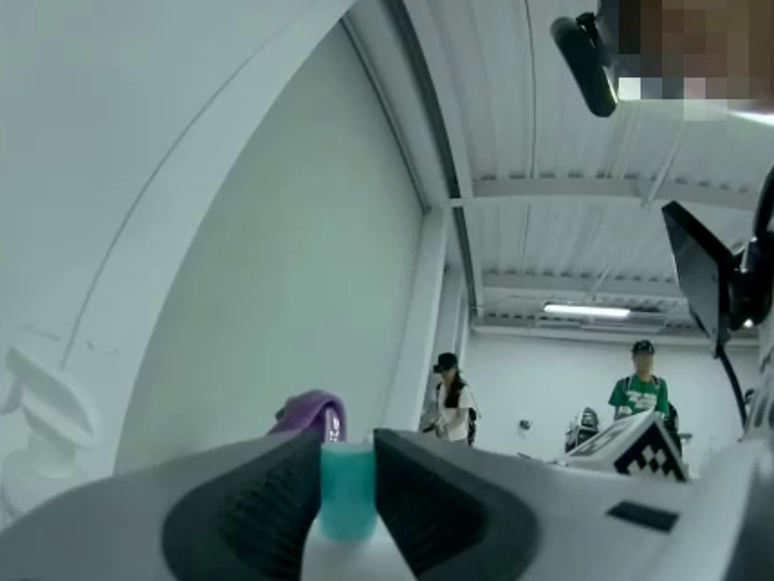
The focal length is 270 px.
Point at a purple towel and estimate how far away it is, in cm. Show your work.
Position in the image: (313, 408)
Endpoints: (280, 410), (345, 417)
Apparent span = sqrt((345 - 280)^2 + (417 - 410)^2) = 65 px
True span ≈ 10.3 cm
Distance = focal length * true span / apparent span = 270 * 10.3 / 65 = 42.8 cm
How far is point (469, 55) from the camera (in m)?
1.178
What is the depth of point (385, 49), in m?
1.071
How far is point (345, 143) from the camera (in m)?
1.039
